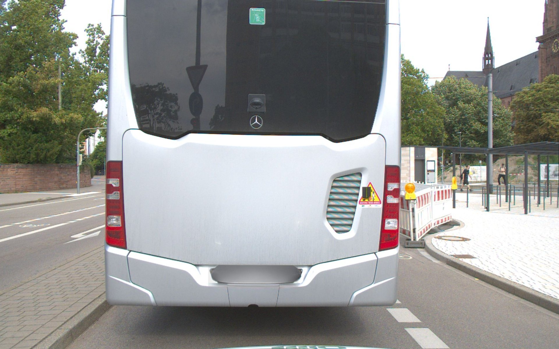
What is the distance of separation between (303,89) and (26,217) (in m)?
17.7

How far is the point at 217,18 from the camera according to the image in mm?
3822

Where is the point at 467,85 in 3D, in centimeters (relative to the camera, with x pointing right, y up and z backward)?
(3015, 1360, -7737)

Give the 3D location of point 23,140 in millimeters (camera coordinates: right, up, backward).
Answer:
(-21821, 2536, -39383)

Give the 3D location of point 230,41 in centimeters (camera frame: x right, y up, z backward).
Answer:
(-44, 101, -382)

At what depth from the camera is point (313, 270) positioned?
3851mm

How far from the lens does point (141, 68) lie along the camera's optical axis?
381cm

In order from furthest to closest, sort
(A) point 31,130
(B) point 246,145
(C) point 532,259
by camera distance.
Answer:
(A) point 31,130, (C) point 532,259, (B) point 246,145

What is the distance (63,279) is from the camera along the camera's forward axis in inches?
244

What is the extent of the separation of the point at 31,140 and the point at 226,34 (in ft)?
139

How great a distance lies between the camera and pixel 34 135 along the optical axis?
41.0m

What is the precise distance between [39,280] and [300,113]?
444cm

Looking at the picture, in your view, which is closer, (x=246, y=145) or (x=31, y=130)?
(x=246, y=145)

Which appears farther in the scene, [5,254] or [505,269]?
[5,254]

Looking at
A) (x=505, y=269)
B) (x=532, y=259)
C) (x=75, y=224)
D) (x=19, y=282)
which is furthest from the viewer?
(x=75, y=224)

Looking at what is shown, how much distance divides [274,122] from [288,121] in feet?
0.45

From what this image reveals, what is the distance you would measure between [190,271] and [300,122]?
4.72 ft

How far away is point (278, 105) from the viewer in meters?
3.82

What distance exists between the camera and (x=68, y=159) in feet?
168

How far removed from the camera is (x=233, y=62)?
150 inches

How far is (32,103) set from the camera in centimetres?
4169

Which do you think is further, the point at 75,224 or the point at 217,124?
the point at 75,224

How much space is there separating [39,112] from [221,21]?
39.8 m
